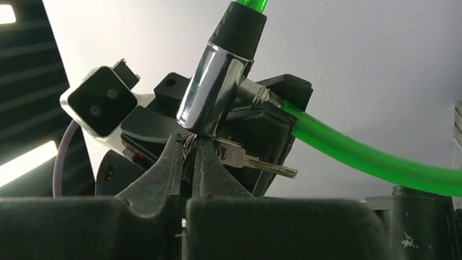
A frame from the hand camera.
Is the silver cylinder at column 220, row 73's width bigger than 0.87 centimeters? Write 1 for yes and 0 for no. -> 1
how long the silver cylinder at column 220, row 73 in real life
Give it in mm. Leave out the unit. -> 39
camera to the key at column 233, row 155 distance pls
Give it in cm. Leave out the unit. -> 15.3
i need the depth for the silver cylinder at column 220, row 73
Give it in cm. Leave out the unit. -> 13.9
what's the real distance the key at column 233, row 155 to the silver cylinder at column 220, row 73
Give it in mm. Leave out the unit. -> 41
